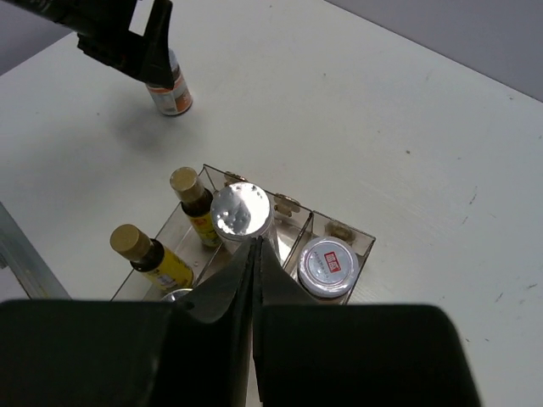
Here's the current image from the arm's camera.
If you measured straight from the spot at (505, 251) to the spot at (294, 226) with a ruler, what would you get, in inches? Return JSON.
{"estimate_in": 10.8}
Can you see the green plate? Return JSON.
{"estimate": false}
Let me know the depth of the tray at pixel (361, 233). (Unit: inches) Return JSON.
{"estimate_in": 15.0}
I'd like the distance from the camera to the spot at (363, 63). (Unit: inches) Return JSON.
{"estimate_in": 23.3}
